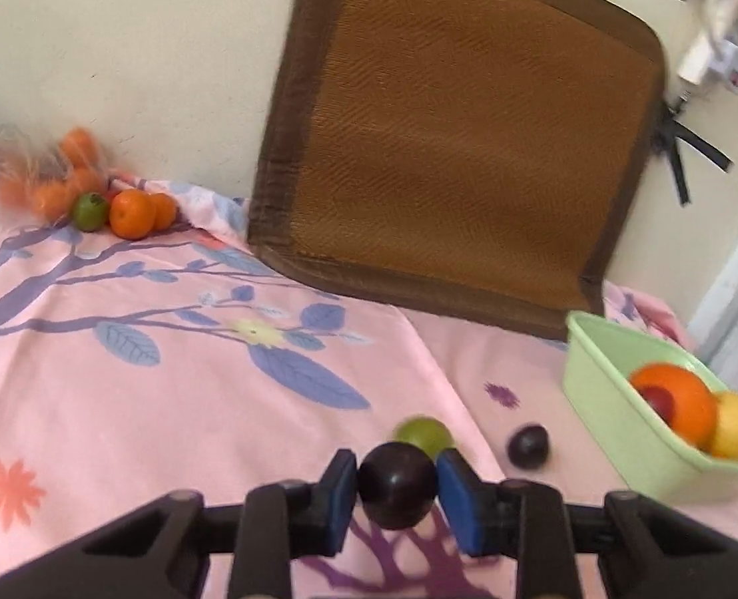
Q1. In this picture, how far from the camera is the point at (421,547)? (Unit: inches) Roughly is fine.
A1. 7 in

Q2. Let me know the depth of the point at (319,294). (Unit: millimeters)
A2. 364 mm

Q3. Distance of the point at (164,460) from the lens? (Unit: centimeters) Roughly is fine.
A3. 18 cm

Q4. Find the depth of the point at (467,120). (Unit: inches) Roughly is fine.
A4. 17 in

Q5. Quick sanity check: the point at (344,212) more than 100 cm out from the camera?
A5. No

